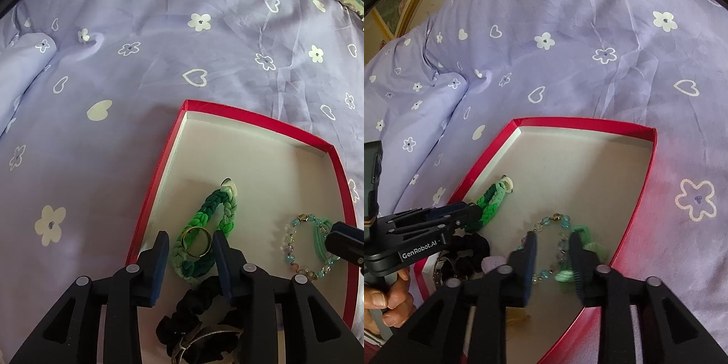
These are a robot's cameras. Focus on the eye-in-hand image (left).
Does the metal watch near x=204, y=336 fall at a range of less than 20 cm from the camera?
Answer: Yes.
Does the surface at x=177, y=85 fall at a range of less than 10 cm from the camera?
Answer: No.
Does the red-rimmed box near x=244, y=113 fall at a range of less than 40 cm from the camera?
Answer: Yes.
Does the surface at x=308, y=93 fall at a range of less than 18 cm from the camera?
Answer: No.
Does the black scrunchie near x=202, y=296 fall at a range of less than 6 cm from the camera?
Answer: No.
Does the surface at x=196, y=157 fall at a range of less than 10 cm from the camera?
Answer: No.
